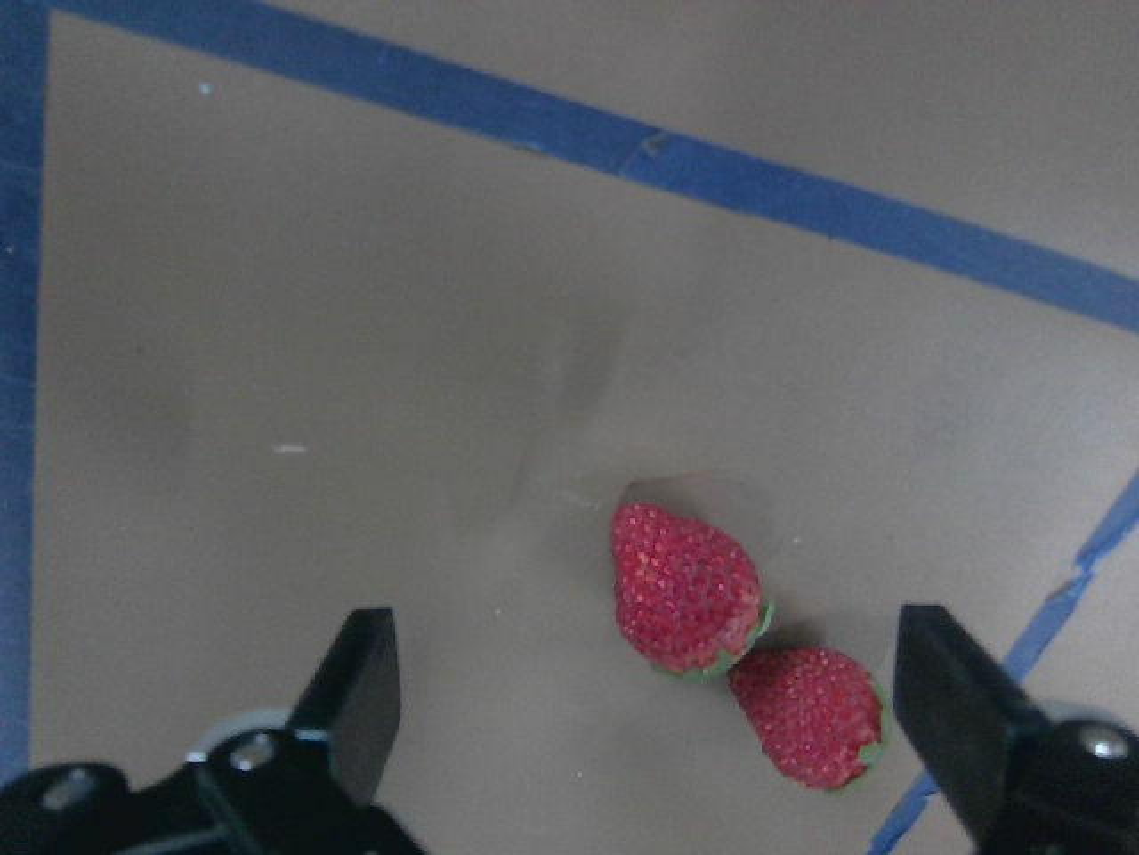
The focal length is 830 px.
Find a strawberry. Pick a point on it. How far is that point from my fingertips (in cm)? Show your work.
Where the fingertips would meet: pixel (643, 626), depth ≈ 15.9 cm
Strawberry: pixel (694, 613), depth ≈ 16.0 cm
Ahead = object depth − fingertip depth = 16.0 − 15.9 = 0.1 cm
Right of the fingertips ≈ 1.0 cm
Down from the fingertips ≈ -0.2 cm
Distance = √(ahead² + right² + down²) = √(0.1² + 1.0² + (-0.2)²) = 1.0 cm
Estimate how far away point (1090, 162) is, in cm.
15.2
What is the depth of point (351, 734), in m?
0.118
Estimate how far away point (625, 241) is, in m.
0.150
